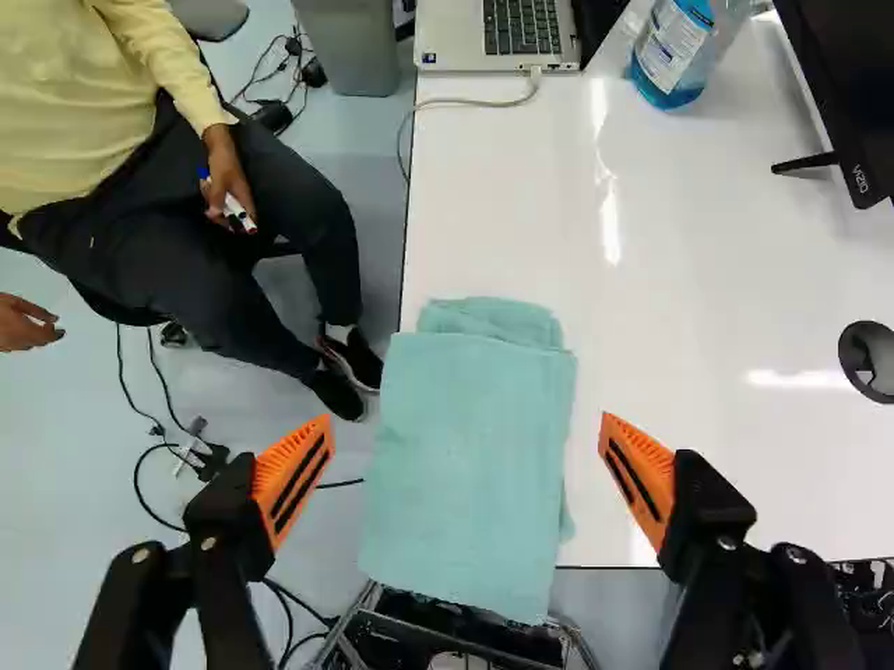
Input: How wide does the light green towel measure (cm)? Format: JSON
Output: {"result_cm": 17}
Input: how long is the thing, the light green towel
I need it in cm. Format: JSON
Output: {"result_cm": 27}
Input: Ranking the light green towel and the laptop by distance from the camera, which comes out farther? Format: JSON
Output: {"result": "laptop"}
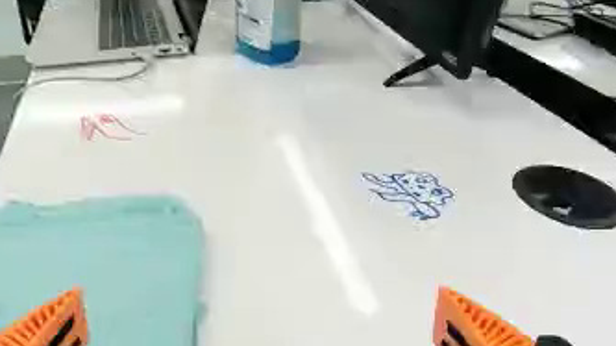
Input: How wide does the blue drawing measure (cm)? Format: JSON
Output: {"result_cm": 7}
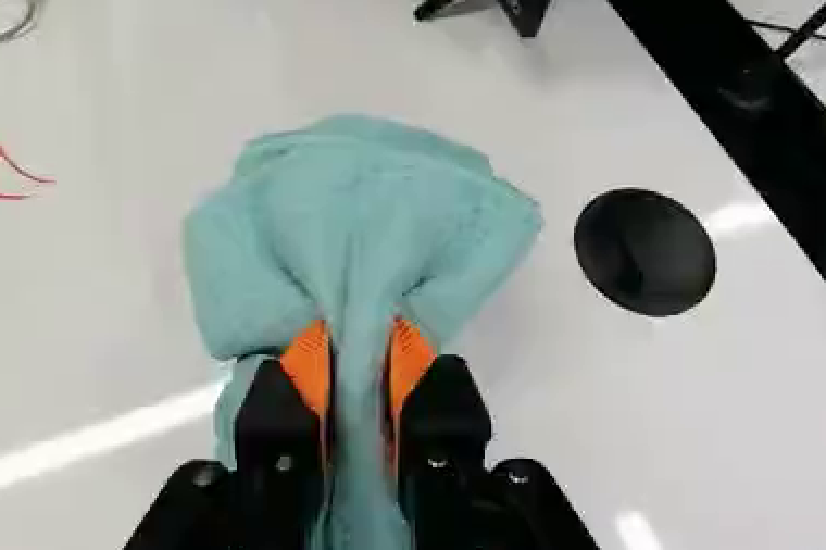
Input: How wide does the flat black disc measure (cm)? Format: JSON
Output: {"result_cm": 9}
